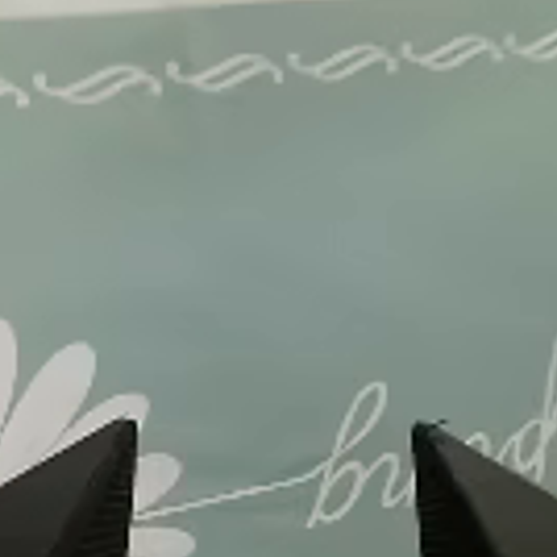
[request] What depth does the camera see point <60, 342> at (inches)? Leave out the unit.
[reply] 10.1
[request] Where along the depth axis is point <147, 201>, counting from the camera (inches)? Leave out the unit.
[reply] 10.4
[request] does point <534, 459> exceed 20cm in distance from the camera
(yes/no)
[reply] Yes
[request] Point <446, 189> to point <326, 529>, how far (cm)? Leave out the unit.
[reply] 10.4
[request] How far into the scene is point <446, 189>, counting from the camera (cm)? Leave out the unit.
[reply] 29.3
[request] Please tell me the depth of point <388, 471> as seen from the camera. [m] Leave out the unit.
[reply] 0.284
